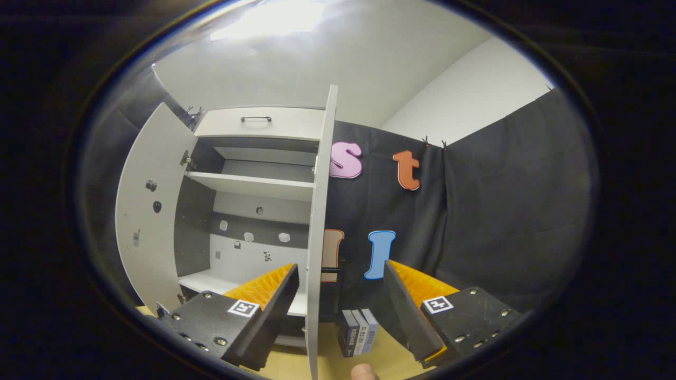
[request] The spot at (421, 144) is how far from the camera? Give it in inches. Format: JSON
[reply] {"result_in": 40.0}
[request] How far is the spot at (233, 302) from me, looking through this camera? Give it in inches. Format: JSON
[reply] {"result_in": 2.5}
[request] Which is further into the scene, the spot at (464, 185) or the spot at (448, 134)? Format: JSON
[reply] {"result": "spot at (448, 134)"}
[request] how far is the spot at (303, 102) from the spot at (400, 234) in real life
Give it in inches. Format: JSON
[reply] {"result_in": 74.3}
[request] depth from camera for the spot at (400, 234)
Give it in inches. Format: JSON
[reply] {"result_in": 33.8}
[request] Nearer to camera: the spot at (303, 102), or the spot at (458, 86)? Format: JSON
[reply] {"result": "spot at (458, 86)"}
[request] Measure the straight-line distance from the spot at (448, 134) to the spot at (233, 302). Give it in inches. Format: JSON
[reply] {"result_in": 57.9}
